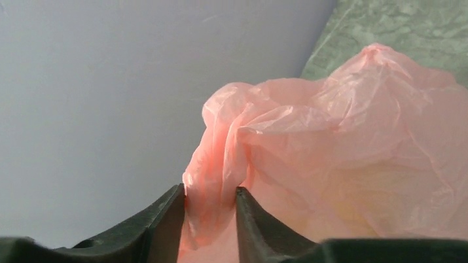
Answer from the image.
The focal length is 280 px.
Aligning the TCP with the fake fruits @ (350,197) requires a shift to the right.
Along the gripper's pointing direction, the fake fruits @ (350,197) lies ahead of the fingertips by 0.5in.
